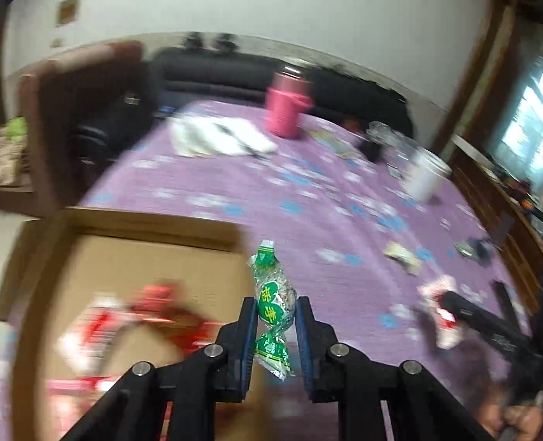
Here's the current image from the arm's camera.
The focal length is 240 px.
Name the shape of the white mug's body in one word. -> Cylindrical
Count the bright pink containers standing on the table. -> Just one.
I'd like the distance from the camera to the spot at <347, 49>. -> Roughly 49.7 in from the viewpoint.
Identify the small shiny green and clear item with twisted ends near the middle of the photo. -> It looks like a wrapped candy.
